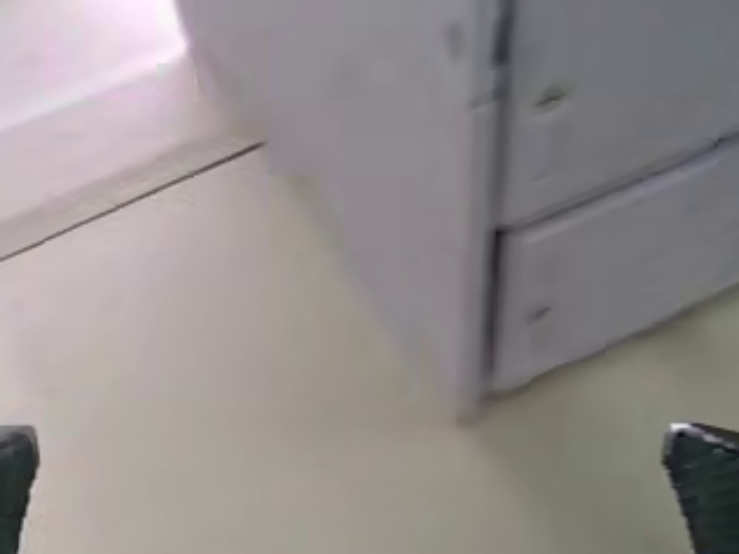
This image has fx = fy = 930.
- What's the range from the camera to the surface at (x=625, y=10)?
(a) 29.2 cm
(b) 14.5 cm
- (b)
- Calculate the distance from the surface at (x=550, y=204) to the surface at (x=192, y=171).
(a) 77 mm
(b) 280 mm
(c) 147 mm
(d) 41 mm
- (c)
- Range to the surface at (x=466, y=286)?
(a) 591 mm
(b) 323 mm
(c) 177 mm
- (c)
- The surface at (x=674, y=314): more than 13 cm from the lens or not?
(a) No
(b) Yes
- (b)
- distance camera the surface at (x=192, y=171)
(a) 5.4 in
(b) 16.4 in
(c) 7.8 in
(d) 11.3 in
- (d)
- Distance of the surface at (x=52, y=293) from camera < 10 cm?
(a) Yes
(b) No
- (b)
